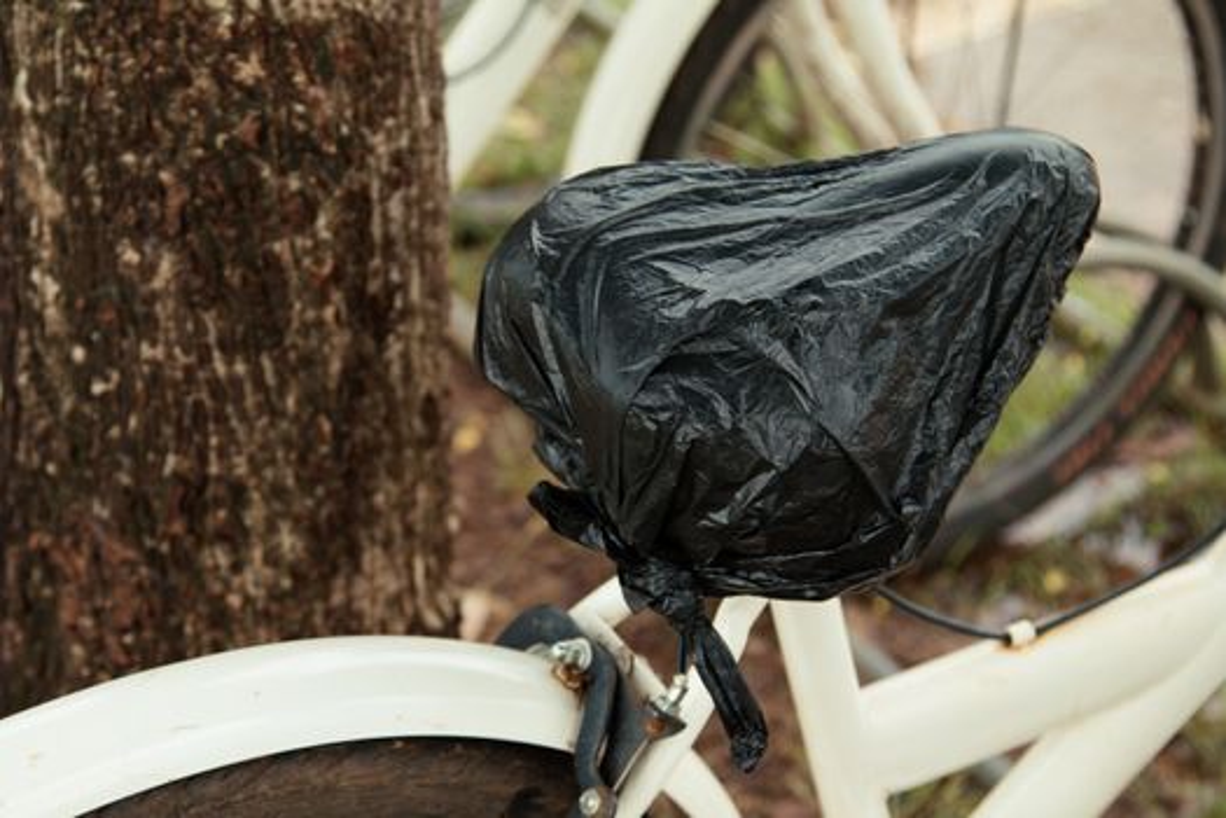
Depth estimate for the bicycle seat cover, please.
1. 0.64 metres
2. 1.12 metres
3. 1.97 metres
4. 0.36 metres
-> 2
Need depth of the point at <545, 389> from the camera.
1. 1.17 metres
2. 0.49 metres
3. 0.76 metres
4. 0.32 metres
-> 1
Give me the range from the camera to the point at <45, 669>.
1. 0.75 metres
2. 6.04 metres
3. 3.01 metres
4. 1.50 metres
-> 4
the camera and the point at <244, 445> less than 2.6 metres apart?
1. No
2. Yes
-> 2
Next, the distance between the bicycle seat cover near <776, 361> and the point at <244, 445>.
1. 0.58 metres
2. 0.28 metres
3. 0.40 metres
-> 3
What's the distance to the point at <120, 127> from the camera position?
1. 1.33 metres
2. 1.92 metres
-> 1
